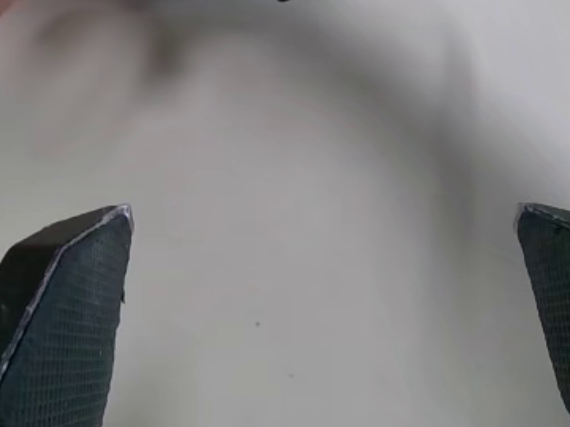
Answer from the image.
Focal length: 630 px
<question>Looking at this photo, what's the depth of the spot at [353, 399] in centimetres?</question>
<answer>Around 18.2 cm</answer>
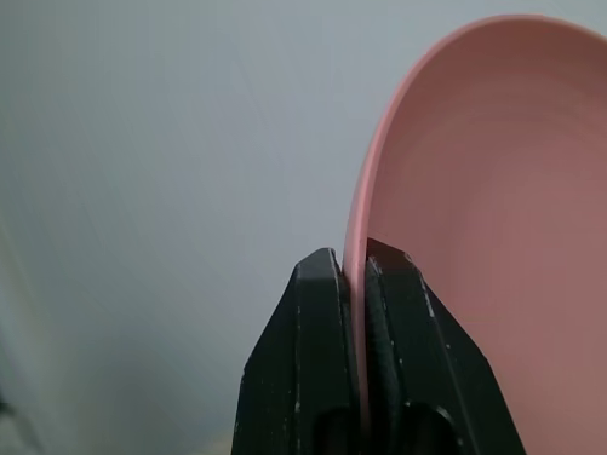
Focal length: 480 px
<question>Looking at this photo, what's the depth of the spot at [525, 222] in centimetres?</question>
<answer>Around 14.2 cm</answer>
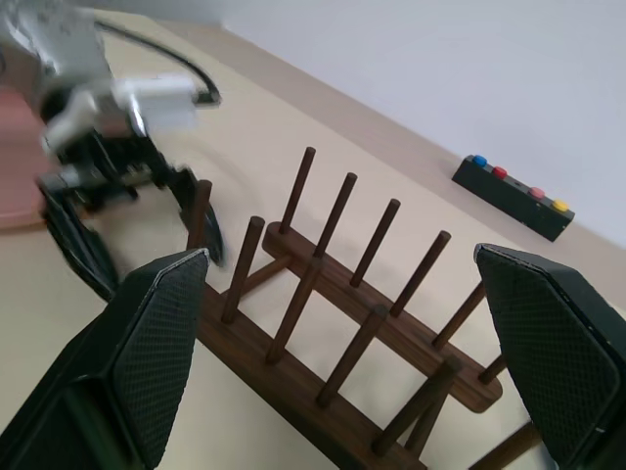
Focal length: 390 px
<question>Looking at this photo, what's the depth of the spot at [561, 308] in centimetres?</question>
<answer>Around 6.9 cm</answer>
